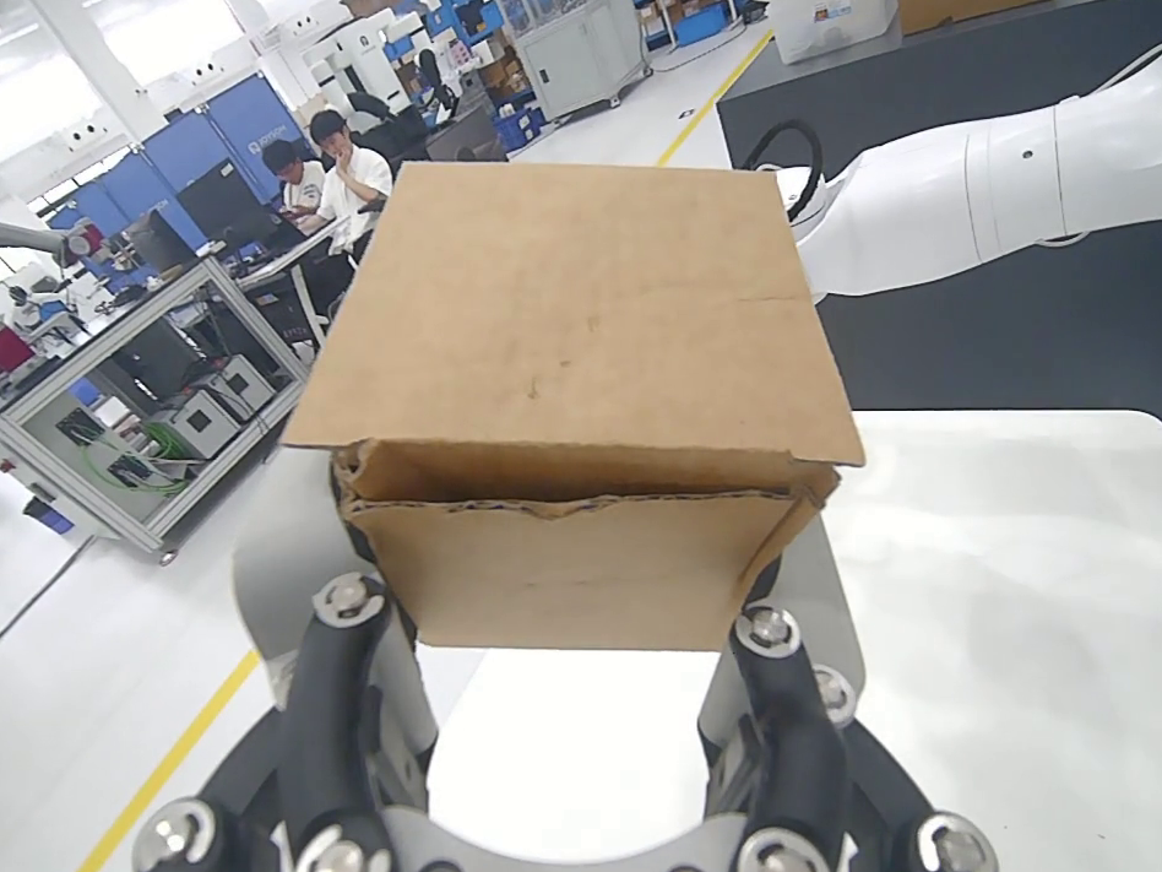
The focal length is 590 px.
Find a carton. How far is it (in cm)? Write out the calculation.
Location: (569, 346)
Endpoints: (299, 402), (851, 411)
Apparent size = √((851 - 299)² + (411 - 402)²) = 552 px
Actual size ≈ 8.4 cm
Depth = focal length × actual size / apparent size = 590 × 8.4 / 552 = 9.0 cm
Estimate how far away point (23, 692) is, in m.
2.56
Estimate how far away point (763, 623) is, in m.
0.09
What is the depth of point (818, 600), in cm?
9.1
